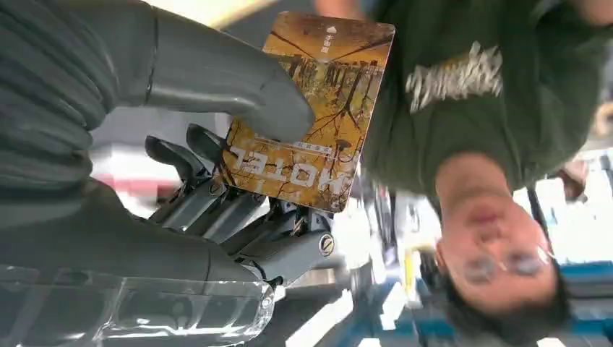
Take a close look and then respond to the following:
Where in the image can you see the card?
(336, 100)

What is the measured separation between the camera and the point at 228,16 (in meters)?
0.538

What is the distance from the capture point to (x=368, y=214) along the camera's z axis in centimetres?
202.8
